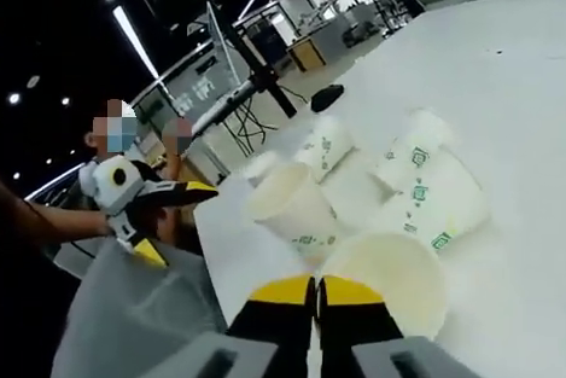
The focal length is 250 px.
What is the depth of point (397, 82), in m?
0.507
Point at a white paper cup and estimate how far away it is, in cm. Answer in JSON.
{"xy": [290, 204], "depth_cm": 20.5}
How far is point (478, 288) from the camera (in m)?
0.140
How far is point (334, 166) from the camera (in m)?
0.390
